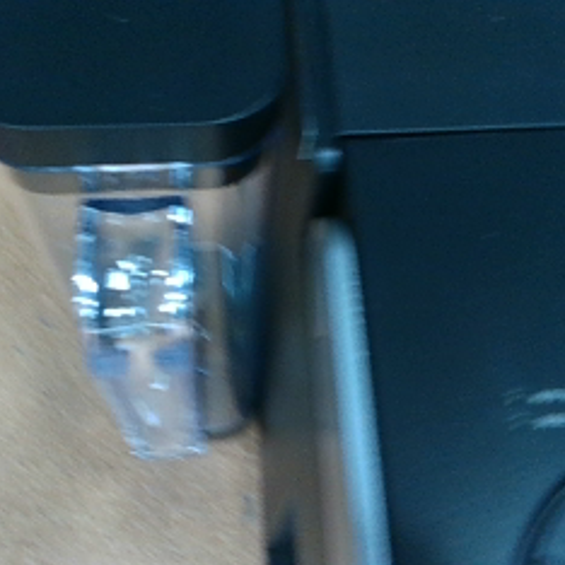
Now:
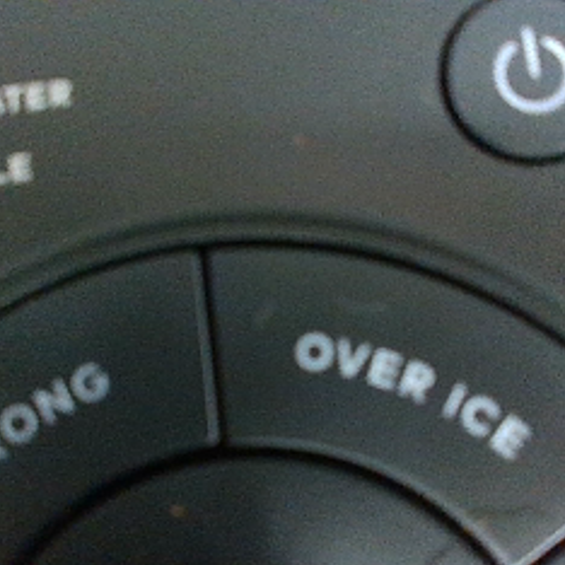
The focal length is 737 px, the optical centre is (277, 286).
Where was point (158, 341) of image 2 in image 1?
out of view
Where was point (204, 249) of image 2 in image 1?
out of view
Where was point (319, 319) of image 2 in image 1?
out of view
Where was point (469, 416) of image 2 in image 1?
out of view
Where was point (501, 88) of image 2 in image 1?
out of view
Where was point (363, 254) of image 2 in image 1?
out of view
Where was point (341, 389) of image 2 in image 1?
out of view
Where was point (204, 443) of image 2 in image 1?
out of view
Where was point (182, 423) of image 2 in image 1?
out of view
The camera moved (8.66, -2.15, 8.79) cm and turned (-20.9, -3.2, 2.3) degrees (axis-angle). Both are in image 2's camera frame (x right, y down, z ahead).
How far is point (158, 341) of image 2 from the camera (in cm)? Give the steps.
Match in image 1: out of view, so can't triangulate
Depth by eye ≈ 4.8 cm
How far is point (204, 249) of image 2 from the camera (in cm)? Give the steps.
Match in image 1: out of view, so can't triangulate
Depth by eye ≈ 4.9 cm
